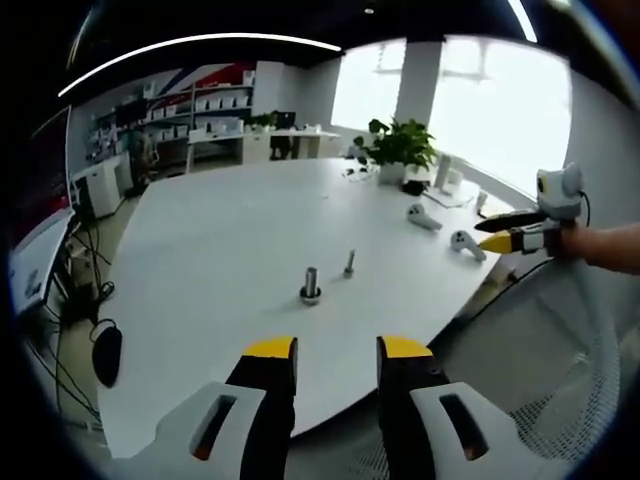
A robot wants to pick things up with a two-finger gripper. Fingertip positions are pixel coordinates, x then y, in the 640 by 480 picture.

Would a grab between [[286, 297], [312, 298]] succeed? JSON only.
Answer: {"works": false, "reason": "misses"}

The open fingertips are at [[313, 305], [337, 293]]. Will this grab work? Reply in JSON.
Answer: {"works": false, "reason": "misses"}

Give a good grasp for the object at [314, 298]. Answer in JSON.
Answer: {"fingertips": [[293, 281], [329, 287]]}

